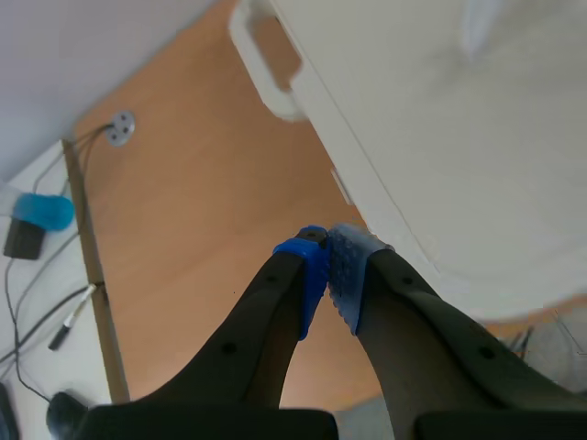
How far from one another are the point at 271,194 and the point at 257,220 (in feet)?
0.143

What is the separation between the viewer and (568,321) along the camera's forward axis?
374 mm

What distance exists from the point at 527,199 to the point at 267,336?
0.615ft

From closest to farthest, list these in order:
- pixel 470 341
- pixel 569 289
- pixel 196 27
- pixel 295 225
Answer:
1. pixel 470 341
2. pixel 569 289
3. pixel 295 225
4. pixel 196 27

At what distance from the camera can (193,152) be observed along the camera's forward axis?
0.612m

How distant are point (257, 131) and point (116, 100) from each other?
348 mm

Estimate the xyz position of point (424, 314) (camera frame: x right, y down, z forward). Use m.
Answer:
(0.028, 0.019, 0.078)

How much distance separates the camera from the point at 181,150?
0.623 meters

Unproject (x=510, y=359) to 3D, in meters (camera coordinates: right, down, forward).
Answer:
(0.039, 0.024, 0.065)

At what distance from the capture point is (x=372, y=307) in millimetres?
103

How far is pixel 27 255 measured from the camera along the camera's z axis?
26.80 inches

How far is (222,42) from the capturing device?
63.8 cm

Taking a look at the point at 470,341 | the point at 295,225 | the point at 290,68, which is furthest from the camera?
the point at 295,225

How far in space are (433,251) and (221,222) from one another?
0.400 metres

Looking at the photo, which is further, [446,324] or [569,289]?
[569,289]

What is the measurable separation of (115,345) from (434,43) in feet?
2.023

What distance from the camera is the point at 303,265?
0.342 ft

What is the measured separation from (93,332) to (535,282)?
64.0cm

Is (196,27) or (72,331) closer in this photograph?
(72,331)

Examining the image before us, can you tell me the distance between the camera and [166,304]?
563 mm

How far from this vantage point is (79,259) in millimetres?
651

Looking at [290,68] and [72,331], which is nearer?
[290,68]

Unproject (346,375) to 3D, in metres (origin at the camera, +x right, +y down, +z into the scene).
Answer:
(0.061, 0.179, 0.435)
